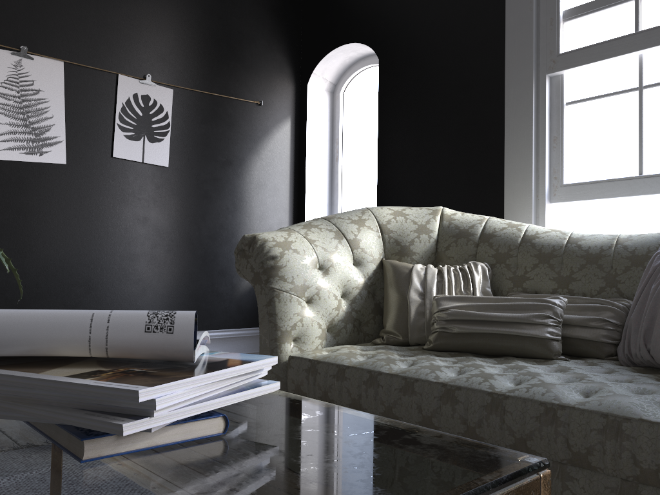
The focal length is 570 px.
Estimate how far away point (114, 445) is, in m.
0.666
